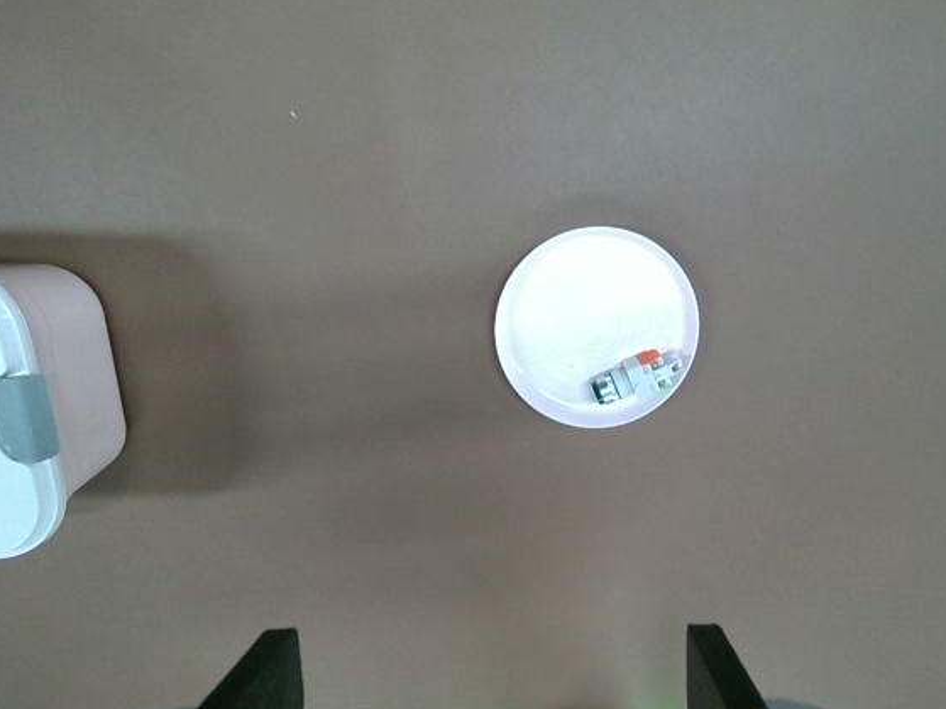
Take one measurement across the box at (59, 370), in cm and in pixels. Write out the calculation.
Real size ≈ 22.0 cm
Edges: (59, 268), (59, 527)
Apparent size = 527 - 268 = 259 px
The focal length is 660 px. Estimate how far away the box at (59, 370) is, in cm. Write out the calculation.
Distance = focal length · real size / apparent size = 660 · 22.0 / 259 = 56.1 cm
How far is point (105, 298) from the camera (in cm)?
59.9
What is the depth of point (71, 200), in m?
0.575
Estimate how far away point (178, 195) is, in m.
0.574
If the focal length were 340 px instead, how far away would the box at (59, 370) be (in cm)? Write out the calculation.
Distance = focal length · real size / apparent size = 340 · 22.0 / 259 = 28.9 cm
